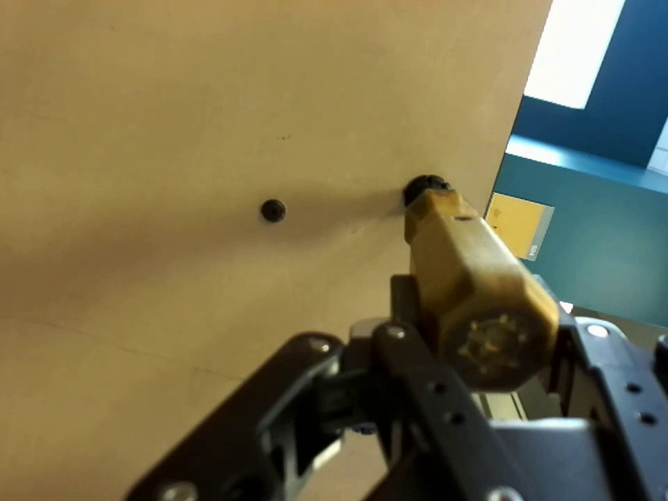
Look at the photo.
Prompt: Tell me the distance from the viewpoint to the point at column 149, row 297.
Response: About 0.306 meters from the camera.

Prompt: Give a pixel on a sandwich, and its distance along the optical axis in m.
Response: I can't find the sandwich in this picture.

